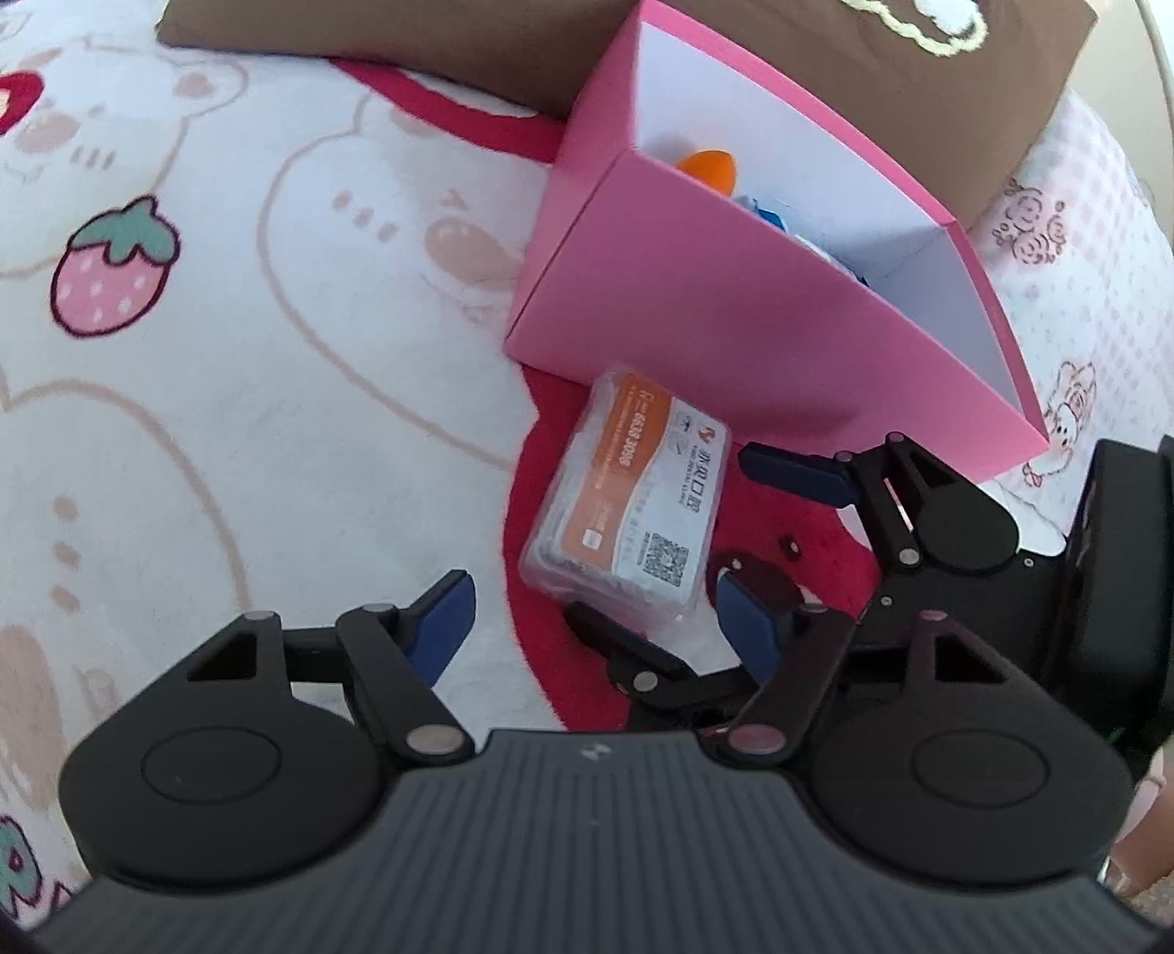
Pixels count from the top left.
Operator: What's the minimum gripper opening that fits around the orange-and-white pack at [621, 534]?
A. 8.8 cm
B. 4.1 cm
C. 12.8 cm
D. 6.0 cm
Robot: D.
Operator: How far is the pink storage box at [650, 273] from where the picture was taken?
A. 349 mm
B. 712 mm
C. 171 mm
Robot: C.
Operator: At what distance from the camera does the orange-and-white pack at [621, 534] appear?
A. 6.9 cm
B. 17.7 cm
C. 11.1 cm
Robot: B.
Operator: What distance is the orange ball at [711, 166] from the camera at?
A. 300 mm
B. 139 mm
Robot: A.
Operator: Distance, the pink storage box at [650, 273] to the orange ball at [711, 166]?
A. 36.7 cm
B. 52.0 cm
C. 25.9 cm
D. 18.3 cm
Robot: D.
